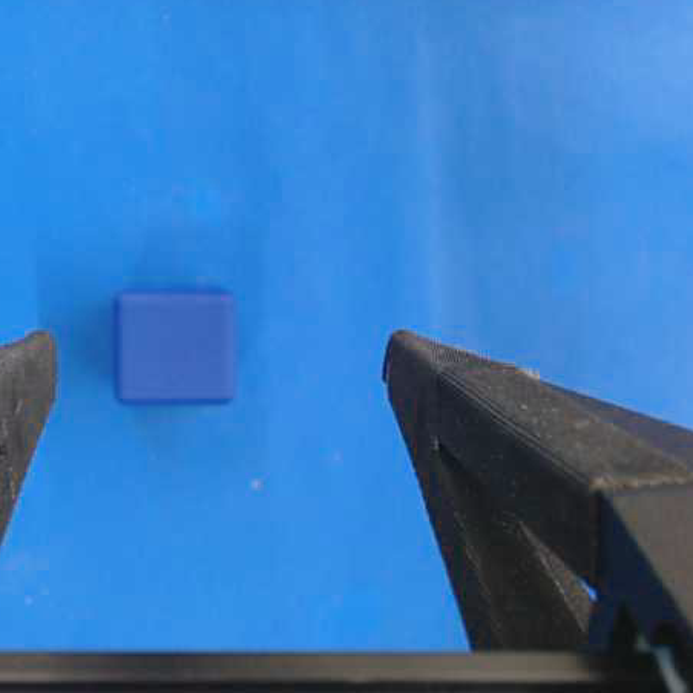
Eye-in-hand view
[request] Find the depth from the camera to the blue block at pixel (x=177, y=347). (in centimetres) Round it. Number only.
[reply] 31
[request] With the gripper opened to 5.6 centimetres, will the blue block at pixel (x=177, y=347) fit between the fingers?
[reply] Yes
